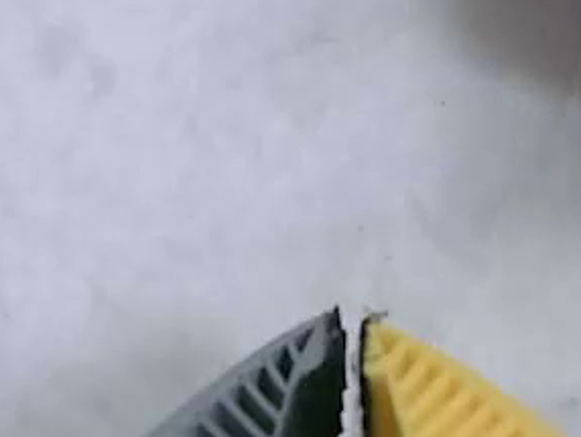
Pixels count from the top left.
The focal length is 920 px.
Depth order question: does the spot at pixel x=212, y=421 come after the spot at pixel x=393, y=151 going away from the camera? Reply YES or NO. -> NO
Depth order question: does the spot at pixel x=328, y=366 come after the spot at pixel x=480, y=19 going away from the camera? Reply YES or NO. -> NO
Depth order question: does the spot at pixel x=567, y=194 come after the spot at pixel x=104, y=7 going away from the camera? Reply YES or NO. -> NO
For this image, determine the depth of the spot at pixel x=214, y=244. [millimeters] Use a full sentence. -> The camera sees the spot at pixel x=214, y=244 at a depth of 188 millimetres.
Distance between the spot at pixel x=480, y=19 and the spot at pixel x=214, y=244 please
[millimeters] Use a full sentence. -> Measured in 3D, the distance from the spot at pixel x=480, y=19 to the spot at pixel x=214, y=244 is 80 millimetres.
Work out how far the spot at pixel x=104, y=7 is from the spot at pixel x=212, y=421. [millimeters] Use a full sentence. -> Measured in 3D, the distance from the spot at pixel x=104, y=7 to the spot at pixel x=212, y=421 is 136 millimetres.
